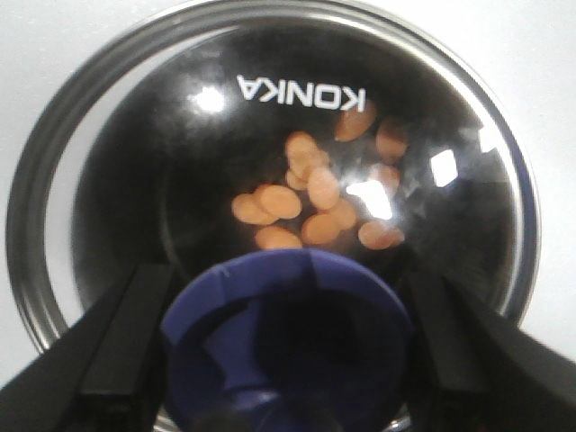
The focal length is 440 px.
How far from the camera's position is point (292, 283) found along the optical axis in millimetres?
91

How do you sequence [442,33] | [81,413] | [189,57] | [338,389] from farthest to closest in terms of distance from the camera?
[442,33] → [189,57] → [338,389] → [81,413]

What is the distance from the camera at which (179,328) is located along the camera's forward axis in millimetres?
91

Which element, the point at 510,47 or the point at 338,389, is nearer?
the point at 338,389

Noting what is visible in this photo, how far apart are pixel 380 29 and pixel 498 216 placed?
0.330ft

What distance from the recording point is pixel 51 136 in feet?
0.49

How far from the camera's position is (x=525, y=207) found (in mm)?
175

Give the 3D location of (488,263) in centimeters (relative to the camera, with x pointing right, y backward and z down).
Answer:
(9.0, -20.1, 3.0)

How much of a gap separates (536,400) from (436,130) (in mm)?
163

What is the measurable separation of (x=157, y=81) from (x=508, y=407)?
19.2 cm

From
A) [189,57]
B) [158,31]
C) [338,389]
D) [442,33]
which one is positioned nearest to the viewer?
[338,389]

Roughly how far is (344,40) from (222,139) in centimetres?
7.6

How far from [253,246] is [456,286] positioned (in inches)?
6.05

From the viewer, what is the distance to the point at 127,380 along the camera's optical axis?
75 mm

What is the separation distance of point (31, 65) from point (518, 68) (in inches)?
10.30

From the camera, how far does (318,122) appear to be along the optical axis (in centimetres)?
22.4

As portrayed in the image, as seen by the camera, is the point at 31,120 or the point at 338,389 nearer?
the point at 338,389

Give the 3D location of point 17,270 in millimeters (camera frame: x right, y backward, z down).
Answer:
(-92, -152, 25)

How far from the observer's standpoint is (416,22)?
0.774ft

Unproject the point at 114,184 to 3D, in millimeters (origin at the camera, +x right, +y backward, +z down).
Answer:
(-87, -223, -6)

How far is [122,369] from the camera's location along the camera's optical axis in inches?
3.04

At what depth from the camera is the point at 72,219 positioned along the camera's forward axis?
225 mm
